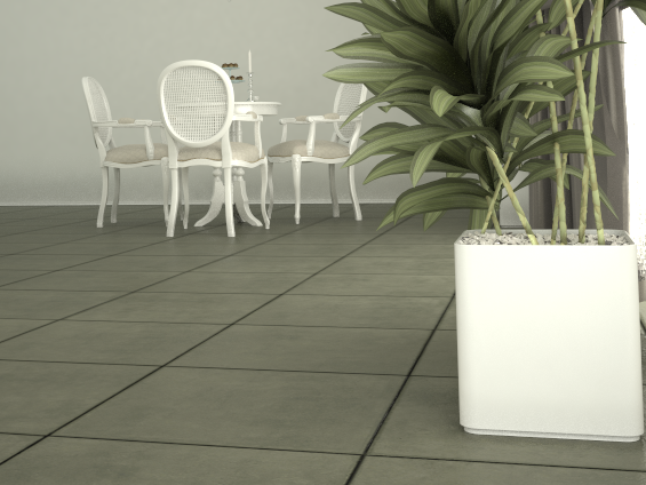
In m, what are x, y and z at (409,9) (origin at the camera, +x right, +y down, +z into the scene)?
(0.16, -0.41, 1.77)

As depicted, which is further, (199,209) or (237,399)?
(199,209)

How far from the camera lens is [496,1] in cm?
187

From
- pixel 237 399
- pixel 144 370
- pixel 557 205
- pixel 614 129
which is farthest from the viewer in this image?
pixel 614 129

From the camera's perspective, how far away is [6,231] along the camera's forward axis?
6753 mm

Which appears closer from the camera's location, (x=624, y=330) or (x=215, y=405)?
(x=624, y=330)

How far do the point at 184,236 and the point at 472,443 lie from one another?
4406 millimetres

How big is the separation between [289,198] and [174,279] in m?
5.09

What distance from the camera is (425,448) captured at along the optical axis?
74.5 inches

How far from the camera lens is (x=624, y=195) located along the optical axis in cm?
289

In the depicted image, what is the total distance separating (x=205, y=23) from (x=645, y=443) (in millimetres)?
7896

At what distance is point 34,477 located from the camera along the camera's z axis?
1.75 metres

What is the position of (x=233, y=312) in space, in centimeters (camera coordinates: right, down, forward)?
(-29, 23, 337)

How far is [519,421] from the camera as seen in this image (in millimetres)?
1953

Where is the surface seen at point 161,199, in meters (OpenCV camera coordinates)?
(-1.52, -0.40, 9.51)

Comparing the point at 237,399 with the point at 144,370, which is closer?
the point at 237,399

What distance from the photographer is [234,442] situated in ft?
6.37

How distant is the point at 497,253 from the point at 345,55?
0.47 meters

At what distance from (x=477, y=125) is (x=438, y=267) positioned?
2.61 meters

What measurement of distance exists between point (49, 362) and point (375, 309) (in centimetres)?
116

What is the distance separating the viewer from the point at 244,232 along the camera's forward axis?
6.33 meters

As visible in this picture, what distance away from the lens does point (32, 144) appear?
974 centimetres

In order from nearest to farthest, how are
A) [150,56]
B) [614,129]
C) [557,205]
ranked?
[557,205] → [614,129] → [150,56]
